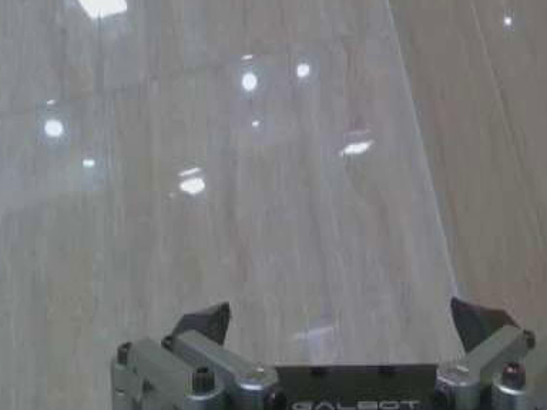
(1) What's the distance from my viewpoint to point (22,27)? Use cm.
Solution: 71.3
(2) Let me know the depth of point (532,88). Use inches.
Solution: 15.8
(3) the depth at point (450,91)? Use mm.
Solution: 580
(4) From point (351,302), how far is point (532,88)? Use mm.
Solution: 315
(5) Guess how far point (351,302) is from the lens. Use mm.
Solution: 624
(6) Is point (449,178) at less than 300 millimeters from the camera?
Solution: No
